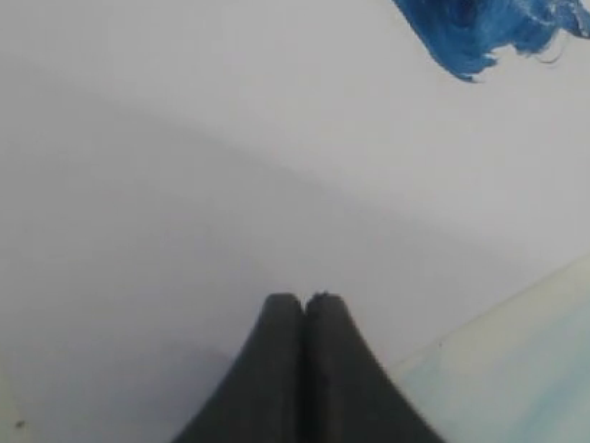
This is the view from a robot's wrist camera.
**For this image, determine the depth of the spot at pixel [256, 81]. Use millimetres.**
Its depth is about 147 millimetres.

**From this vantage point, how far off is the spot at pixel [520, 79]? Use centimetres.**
That's 16.5 centimetres.

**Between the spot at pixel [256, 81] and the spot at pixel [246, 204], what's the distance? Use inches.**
Around 1.1 inches.

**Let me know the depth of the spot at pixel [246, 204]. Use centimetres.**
Maybe 14.1 centimetres.

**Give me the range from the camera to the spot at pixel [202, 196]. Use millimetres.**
Roughly 138 millimetres from the viewpoint.

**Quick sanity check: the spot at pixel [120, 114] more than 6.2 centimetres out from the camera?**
yes

